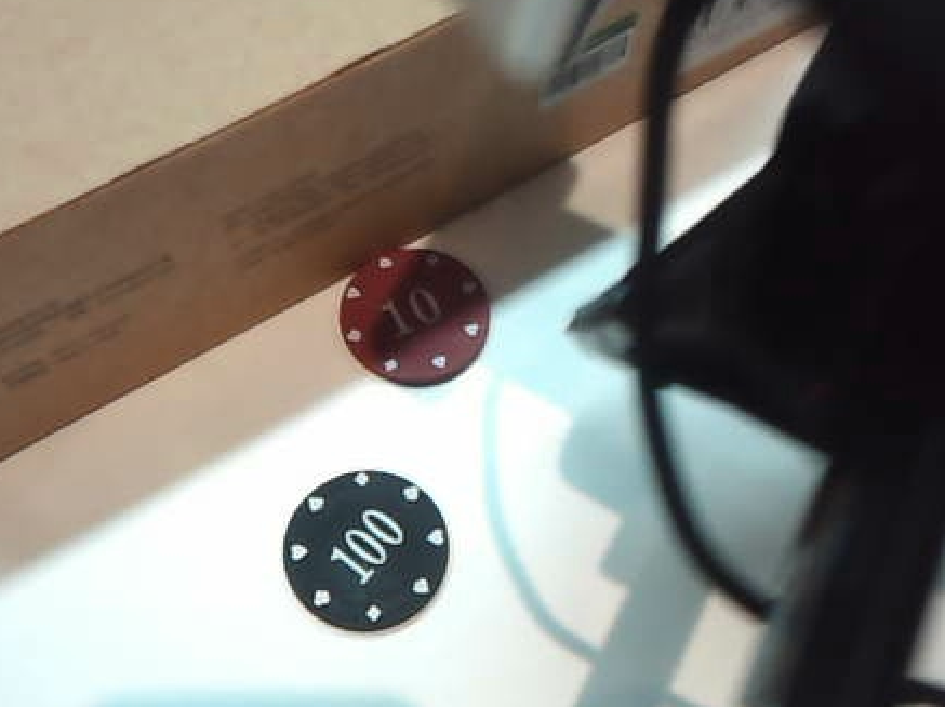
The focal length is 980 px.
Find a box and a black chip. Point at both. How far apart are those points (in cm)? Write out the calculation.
Box: at (70, 150), depth ≈ 18.6 cm
Black chip: at (366, 550), depth ≈ 22.6 cm
Offset in the image plane ≈ 9.5 cm
Depth offset = 22.6 − 18.6 = 4.0 cm
Distance = √(offset in the image plane² + depth offset²) = √(9.5² + 4.0²) = 10.3 cm
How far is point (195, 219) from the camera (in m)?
0.205
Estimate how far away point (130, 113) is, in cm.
19.0
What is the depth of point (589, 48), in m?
0.235
